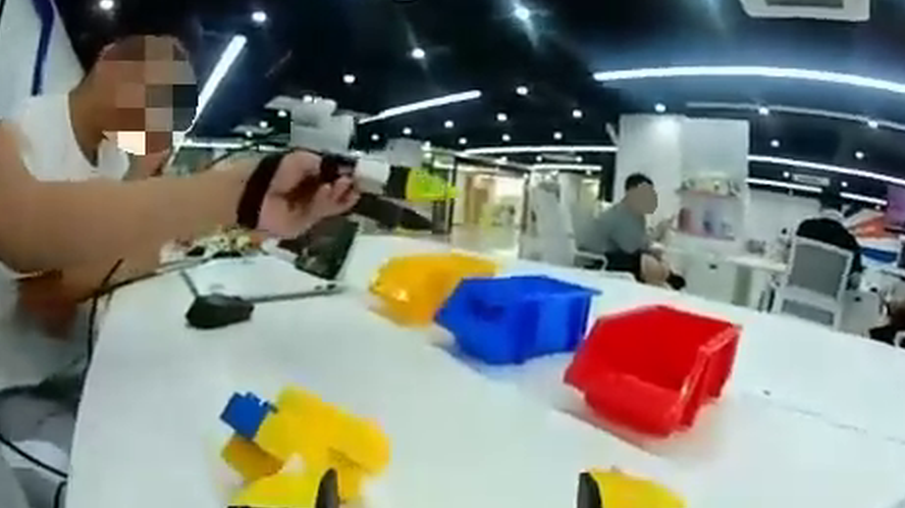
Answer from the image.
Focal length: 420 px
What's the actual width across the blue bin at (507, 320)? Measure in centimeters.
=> 17.8 cm
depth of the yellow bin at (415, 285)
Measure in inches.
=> 22.6 in
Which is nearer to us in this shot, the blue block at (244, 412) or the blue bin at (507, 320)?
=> The blue block
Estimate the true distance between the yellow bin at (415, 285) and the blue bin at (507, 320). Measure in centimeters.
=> 18.6 cm
